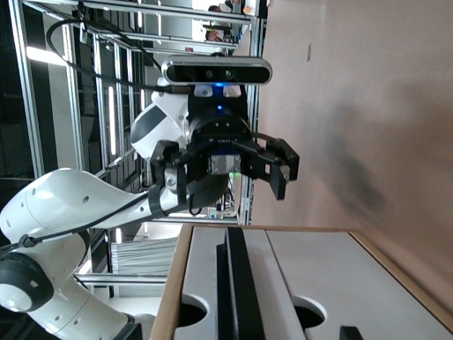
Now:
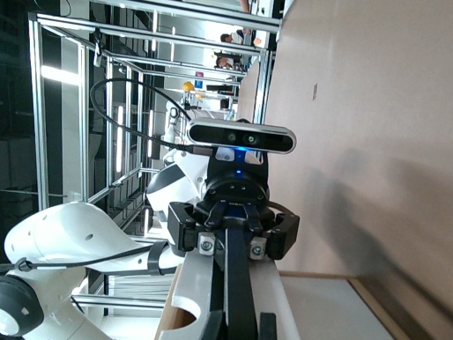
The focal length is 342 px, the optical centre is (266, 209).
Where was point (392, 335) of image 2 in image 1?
[395, 275]
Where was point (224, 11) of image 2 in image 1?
out of view
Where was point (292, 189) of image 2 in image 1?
hidden
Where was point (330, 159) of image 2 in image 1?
[327, 118]
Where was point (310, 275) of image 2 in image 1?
[313, 228]
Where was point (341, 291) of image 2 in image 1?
[344, 241]
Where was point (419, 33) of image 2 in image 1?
out of view
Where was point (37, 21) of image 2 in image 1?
out of view
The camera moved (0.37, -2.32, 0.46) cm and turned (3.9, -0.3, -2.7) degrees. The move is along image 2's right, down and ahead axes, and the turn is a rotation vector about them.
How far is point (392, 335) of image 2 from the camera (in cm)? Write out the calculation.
Same point in image 1: (395, 275)
Lens distortion: small
With the camera's turn undone = (395, 275) rotated by (-3.9, 0.3, 2.7) degrees = (395, 306)
Disparity in y = 306 - 335 = -29 px
Pixels from centre = 306 - 209 = 97 px
Depth = (focal length * move down - pixels from centre * move ahead) / disparity = (342 * (-2.32) - 97 * 0.46) / (-29) = (-793.44 - 44.62) / (-29) = -838.06 / (-29) = 28.9 cm
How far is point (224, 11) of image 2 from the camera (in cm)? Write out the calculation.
Same point in image 1: out of view, so can't triangulate
Depth by eye: about 118.6 cm
